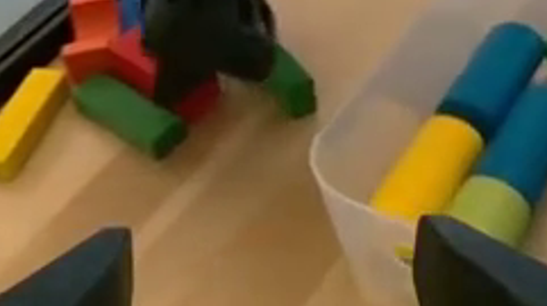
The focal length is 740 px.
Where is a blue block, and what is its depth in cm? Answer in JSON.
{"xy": [486, 87], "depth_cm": 33.8}
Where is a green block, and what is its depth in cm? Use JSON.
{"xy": [114, 105], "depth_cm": 41.3}
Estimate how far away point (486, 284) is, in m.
0.08
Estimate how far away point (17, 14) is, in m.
2.20
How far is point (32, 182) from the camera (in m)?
0.41
